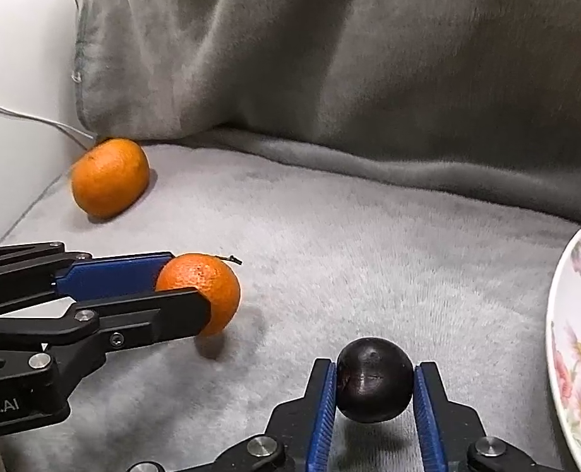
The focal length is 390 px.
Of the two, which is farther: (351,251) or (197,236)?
(197,236)

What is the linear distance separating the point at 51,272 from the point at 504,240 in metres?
0.223

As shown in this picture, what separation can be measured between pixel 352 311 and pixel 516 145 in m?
0.130

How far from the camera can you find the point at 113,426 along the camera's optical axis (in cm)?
16.1

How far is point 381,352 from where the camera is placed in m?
0.111

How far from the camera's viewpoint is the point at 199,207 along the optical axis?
0.273m

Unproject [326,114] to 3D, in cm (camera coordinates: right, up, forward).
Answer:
(2.3, 8.5, 26.2)

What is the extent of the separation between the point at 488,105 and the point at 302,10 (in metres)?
0.122

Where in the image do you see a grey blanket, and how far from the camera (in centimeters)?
[431, 97], 19.6 centimeters

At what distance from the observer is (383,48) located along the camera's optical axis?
0.638ft

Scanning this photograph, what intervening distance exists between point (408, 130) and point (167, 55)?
21.6 cm

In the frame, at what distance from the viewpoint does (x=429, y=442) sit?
0.078 metres

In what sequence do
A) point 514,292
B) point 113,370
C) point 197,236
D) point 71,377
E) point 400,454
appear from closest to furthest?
point 71,377 → point 400,454 → point 514,292 → point 113,370 → point 197,236

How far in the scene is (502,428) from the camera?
11.4 centimetres

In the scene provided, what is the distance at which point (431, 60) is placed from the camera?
0.583ft

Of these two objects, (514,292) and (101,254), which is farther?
(101,254)

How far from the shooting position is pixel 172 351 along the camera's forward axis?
0.186 meters

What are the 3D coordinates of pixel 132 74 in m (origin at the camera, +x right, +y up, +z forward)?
(-0.163, 0.161, 0.345)
